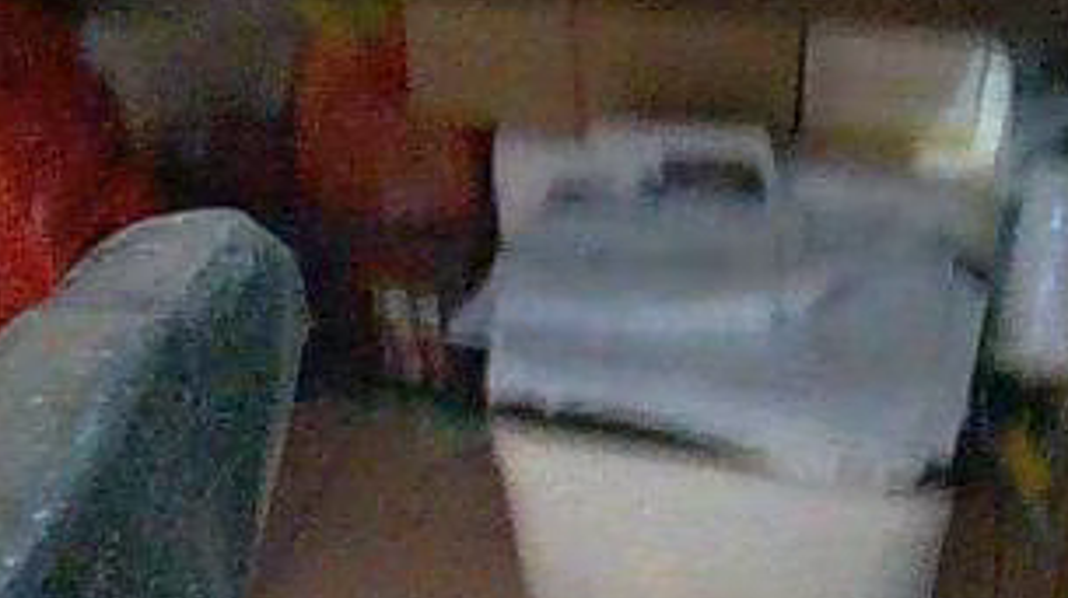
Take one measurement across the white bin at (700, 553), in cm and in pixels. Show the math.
Actual span ≈ 29.7 cm
Endpoints: (516, 522), (931, 592)
Span in the image = √((931 - 516)² + (592 - 522)²) = 421 px
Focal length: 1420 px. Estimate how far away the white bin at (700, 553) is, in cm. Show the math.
Depth = focal length × actual span / span in the image = 1420 × 29.7 / 421 = 100.2 cm
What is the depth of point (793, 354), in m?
0.93
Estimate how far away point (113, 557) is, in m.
0.07
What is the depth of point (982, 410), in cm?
104.7
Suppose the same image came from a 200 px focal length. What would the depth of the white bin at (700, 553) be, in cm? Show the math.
Depth = focal length × actual span / span in the image = 200 × 29.7 / 421 = 14.1 cm
